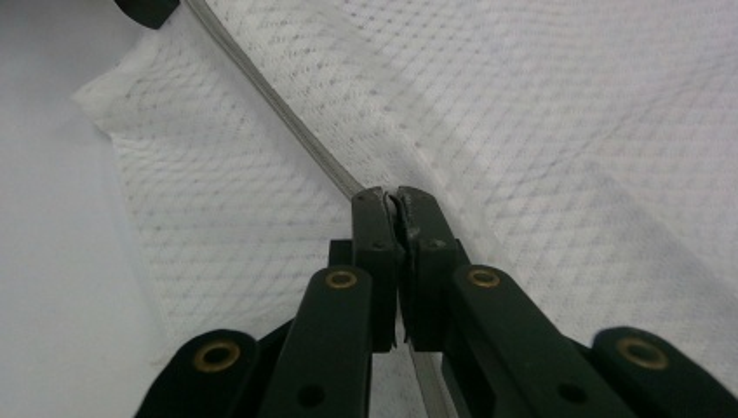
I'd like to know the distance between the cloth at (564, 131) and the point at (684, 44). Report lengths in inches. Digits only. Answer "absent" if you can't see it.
2.4
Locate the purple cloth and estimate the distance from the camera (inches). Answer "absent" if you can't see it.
absent
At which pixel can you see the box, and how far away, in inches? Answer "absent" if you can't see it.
absent
